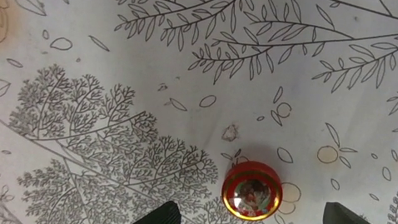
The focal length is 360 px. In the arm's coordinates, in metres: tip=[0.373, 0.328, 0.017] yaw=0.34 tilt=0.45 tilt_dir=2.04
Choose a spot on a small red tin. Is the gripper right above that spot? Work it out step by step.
Small red tin: at (253, 192)
Where the gripper would land: (252, 204)
Gap right in the image ~ 0.001 m
Gap up in the image ~ 0.005 m
Image right, in the arm's axes = (cos(yaw), sin(yaw)) = (cos(0.34), sin(0.34)) = (0.943, 0.333)
Image up, in the arm's axes = (-sin(yaw), cos(yaw)) = (-0.333, 0.943)
Move = gap right * image right + gap up * image up = 0.001 * (0.943, 0.333) + 0.005 * (-0.333, 0.943) = (-0.001, 0.005) m
Goal = tip + move = (0.373, 0.328) + (-0.001, 0.005) = (0.372, 0.333) m
Distance to move = sqrt((-0.001)**2 + 0.005**2) = 0.005 m
Lined up (within 0.02 m)? 0.005 < 0.02, so yes
